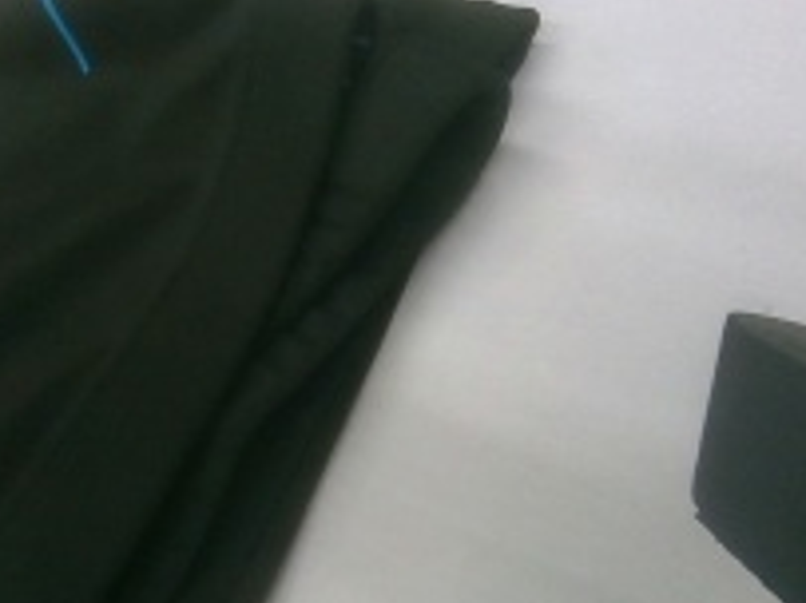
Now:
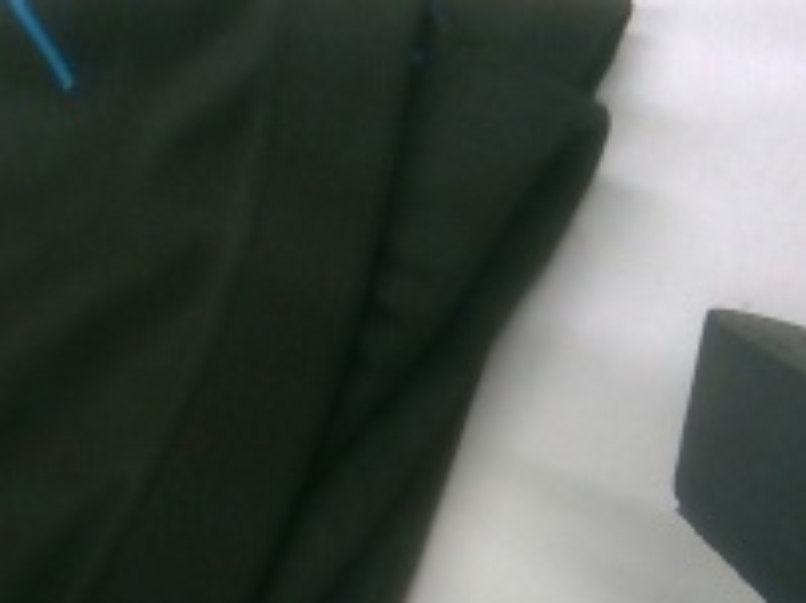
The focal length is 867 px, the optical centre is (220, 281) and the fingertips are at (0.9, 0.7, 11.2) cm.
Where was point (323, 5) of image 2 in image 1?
out of view
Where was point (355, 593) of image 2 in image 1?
[285, 452]
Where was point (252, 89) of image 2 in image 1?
[229, 66]
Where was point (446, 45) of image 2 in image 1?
[385, 33]
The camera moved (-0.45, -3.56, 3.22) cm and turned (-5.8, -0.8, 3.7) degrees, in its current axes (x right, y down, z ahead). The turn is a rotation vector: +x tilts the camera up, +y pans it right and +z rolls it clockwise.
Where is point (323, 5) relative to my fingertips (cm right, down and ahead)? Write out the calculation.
In image 1: out of view, so can't triangulate
Estimated depth ≈ 15.9 cm
Right of the camera = (x - centre x) * depth / focal length = (323 - 220) * 15.9 / 867 = 1.9 cm
Down from the camera = (y - centre y) * depth / focal length = (5 - 281) * 15.9 / 867 = -5.1 cm
From the fingertips = (right, down, depth) - fingertips = (1.9, -5.1, 15.9) - (0.9, 0.7, 11.2) = (1.0, -5.8, 4.7) cm
Between the fingers? no
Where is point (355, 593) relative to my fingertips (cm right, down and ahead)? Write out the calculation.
In image 1: (285, 452)
Lens distortion: small
Without the rotation = (285, 452) rotated by (5.8, 0.8, -3.7) degrees = (304, 358)
Parallax in y = 358 - 593 = -235 px
Pixels from centre = 358 - 281 = 77 px
Depth = (focal length * move down - pixels from centre * move ahead) / parallax = (867 * (-3.56) - 77 * 3.22) / (-235) = (-3086.52 - 247.94) / (-235) = -3334.46 / (-235) = 14.2 cm
Right of the camera = (x - centre x) * depth / focal length = (355 - 220) * 14.2 / 867 = 2.2 cm
Down from the camera = (y - centre y) * depth / focal length = (593 - 281) * 14.2 / 867 = 5.1 cm
From the fingertips = (right, down, depth) - fingertips = (2.2, 5.1, 14.2) - (0.9, 0.7, 11.2) = (1.3, 4.4, 3.0) cm
Between the fingers? no
